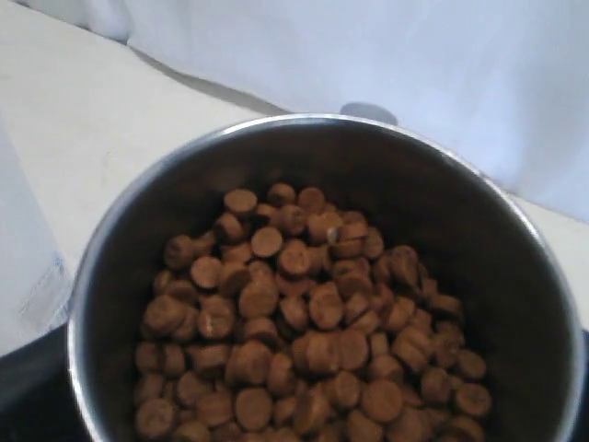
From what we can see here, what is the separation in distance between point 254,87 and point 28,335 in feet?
1.04

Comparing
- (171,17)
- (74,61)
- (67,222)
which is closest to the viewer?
(67,222)

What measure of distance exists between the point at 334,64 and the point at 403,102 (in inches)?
2.88

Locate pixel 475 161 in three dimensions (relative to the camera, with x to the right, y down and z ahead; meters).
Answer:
(0.174, -0.039, 0.437)

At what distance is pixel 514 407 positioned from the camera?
89 millimetres

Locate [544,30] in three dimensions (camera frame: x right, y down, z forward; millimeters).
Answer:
(181, -124, 331)

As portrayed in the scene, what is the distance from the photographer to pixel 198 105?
50.4cm

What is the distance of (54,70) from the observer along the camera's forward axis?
524mm

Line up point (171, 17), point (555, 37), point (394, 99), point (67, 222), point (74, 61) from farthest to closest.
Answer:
point (74, 61) → point (171, 17) → point (394, 99) → point (67, 222) → point (555, 37)

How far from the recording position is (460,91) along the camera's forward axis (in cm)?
39.1

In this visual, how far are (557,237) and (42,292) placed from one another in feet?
1.36

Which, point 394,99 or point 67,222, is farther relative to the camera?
point 394,99

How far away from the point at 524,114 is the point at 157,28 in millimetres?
379

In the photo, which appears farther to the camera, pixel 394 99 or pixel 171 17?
pixel 171 17

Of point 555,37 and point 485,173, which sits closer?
point 555,37

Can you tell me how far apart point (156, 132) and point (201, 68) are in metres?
0.09

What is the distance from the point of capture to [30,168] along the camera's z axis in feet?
1.37

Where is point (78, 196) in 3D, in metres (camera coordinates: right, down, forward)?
(-0.188, -0.005, 0.399)

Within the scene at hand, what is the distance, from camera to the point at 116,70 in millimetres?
535

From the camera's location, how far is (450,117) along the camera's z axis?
0.41m

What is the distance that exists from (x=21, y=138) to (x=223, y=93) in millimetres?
208

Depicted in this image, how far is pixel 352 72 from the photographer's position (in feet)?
1.38

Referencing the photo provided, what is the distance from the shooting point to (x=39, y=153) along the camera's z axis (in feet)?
1.42
